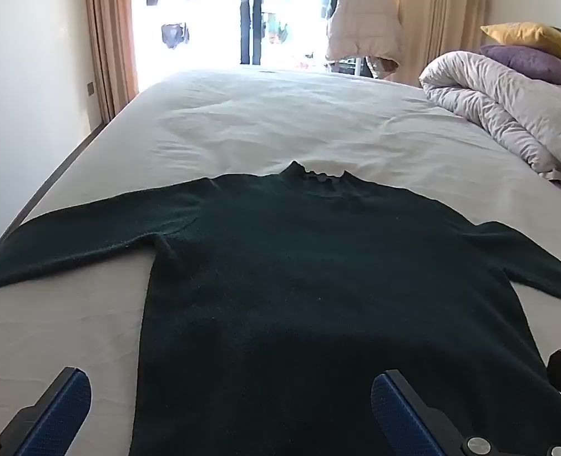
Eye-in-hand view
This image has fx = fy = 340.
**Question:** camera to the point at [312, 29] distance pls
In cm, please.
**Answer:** Around 298.2 centimetres.

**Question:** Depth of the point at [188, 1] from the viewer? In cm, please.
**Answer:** Estimated at 299.2 centimetres.

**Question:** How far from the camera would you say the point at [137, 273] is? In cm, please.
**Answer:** I'd say 42.3 centimetres.

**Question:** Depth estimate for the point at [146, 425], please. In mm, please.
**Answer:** I'd say 251 millimetres.

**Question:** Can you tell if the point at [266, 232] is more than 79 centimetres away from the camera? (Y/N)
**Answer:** N

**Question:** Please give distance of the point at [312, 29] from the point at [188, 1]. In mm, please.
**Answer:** Roughly 1324 millimetres in a straight line.

